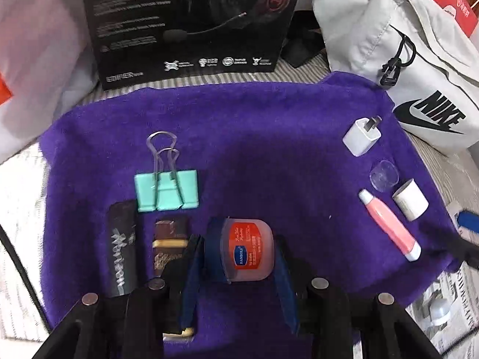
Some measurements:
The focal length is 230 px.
real length of the orange label seen at (245, 245) (cm)?
2.4 cm.
Not the length, the width: how wide is the orange label seen at (245, 245) (cm)?
1.6 cm.
